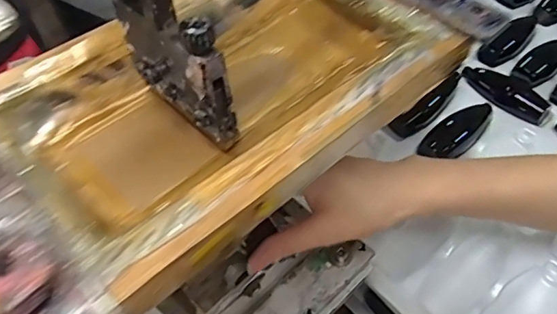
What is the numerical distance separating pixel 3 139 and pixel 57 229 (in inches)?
2.71

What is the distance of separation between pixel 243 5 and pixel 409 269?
26.0cm

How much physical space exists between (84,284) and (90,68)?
140mm

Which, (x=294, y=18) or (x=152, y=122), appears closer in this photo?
(x=152, y=122)

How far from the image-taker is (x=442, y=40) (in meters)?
0.289

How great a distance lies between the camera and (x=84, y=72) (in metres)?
0.294

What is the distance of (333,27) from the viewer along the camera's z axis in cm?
33.5

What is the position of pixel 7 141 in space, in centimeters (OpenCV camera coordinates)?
(-13.2, -0.8, 26.0)

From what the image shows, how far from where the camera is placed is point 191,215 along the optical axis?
0.224m

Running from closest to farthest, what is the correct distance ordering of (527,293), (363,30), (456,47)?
(456,47), (363,30), (527,293)

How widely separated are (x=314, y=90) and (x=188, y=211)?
114 millimetres

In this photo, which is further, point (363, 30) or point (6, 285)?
point (363, 30)

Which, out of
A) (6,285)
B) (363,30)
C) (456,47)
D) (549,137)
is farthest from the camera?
(549,137)

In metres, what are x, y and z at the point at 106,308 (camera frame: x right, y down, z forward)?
(-0.062, 0.055, 0.195)

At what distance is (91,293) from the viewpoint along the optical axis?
0.654 feet

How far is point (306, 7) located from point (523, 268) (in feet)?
0.947

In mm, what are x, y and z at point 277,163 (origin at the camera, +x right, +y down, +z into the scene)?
(0, 2, 239)

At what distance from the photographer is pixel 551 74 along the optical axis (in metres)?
0.585

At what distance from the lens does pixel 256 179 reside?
0.235 m

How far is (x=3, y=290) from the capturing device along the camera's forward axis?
0.611 feet

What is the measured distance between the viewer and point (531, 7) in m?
0.661

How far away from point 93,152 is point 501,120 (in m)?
0.420

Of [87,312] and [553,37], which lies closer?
[87,312]
